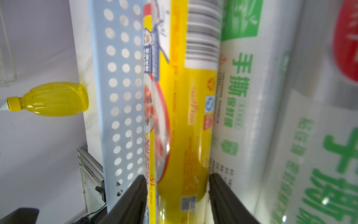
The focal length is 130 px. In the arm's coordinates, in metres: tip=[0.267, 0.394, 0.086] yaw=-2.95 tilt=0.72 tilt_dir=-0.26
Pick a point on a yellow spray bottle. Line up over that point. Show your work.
Yellow spray bottle: at (54, 99)
Where the gripper would land: (177, 181)
Gap right in the image: about -0.384 m
Gap up in the image: about 0.034 m
Image right, in the arm's axes = (cos(yaw), sin(yaw)) = (cos(-2.95), sin(-2.95)) = (-0.982, -0.190)
Image up, in the arm's axes = (-sin(yaw), cos(yaw)) = (0.190, -0.982)
Move = gap right * image right + gap up * image up = -0.384 * (-0.982, -0.190) + 0.034 * (0.190, -0.982) = (0.384, 0.040) m
Target = tip + move = (0.267, 0.394) + (0.384, 0.040) = (0.651, 0.434) m
Distance to move = sqrt(0.384^2 + 0.040^2) = 0.386 m
Lined up to begin with (within 0.02 m)? 0.386 >= 0.02, so no
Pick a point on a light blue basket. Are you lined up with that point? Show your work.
Light blue basket: at (120, 77)
Where the gripper would land: (177, 181)
Gap right in the image: about -0.090 m
Gap up in the image: about 0.075 m
Image right, in the arm's axes = (cos(yaw), sin(yaw)) = (cos(-2.95), sin(-2.95)) = (-0.982, -0.190)
Image up, in the arm's axes = (-sin(yaw), cos(yaw)) = (0.190, -0.982)
Move = gap right * image right + gap up * image up = -0.090 * (-0.982, -0.190) + 0.075 * (0.190, -0.982) = (0.103, -0.057) m
Target = tip + move = (0.267, 0.394) + (0.103, -0.057) = (0.370, 0.337) m
Distance to move = sqrt(0.103^2 + (-0.057)^2) = 0.118 m
Lined up (within 0.02 m)? 0.118 >= 0.02, so no
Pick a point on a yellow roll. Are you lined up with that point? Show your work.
Yellow roll: at (189, 126)
Where the gripper would land: (177, 181)
Gap right in the image: about 0.013 m
Gap up in the image: about 0.044 m
Image right, in the arm's axes = (cos(yaw), sin(yaw)) = (cos(-2.95), sin(-2.95)) = (-0.982, -0.190)
Image up, in the arm's axes = (-sin(yaw), cos(yaw)) = (0.190, -0.982)
Move = gap right * image right + gap up * image up = 0.013 * (-0.982, -0.190) + 0.044 * (0.190, -0.982) = (-0.004, -0.046) m
Target = tip + move = (0.267, 0.394) + (-0.004, -0.046) = (0.263, 0.348) m
Distance to move = sqrt((-0.004)^2 + (-0.046)^2) = 0.046 m
Lined up (within 0.02 m)? 0.046 >= 0.02, so no
